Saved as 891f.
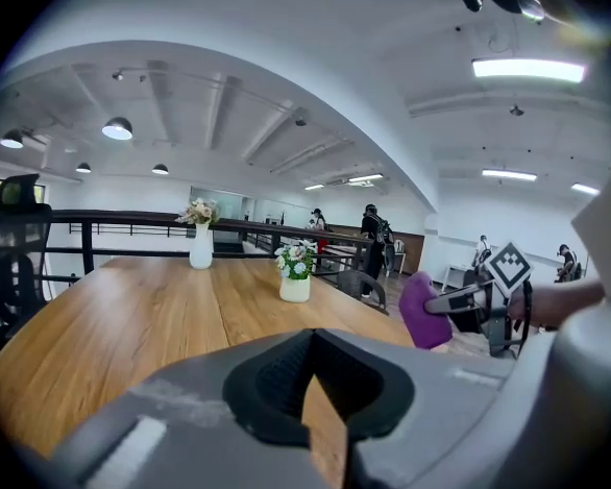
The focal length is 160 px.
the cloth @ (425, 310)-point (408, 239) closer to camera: The cloth @ (425, 310)
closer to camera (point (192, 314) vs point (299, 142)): Point (192, 314)
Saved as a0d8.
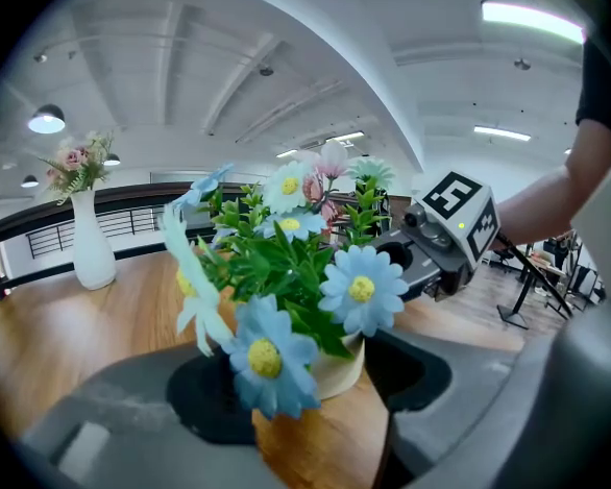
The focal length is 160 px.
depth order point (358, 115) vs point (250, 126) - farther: Point (250, 126)
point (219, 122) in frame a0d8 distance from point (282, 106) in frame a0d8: 219.3 cm
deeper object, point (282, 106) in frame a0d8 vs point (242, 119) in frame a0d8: Point (242, 119) in frame a0d8
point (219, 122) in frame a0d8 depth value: 380.9 cm
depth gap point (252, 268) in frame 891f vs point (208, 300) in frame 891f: 36.9 cm
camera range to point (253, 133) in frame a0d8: 449.0 cm
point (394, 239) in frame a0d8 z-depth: 18.0 cm
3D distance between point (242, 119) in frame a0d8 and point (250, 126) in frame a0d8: 39.1 cm
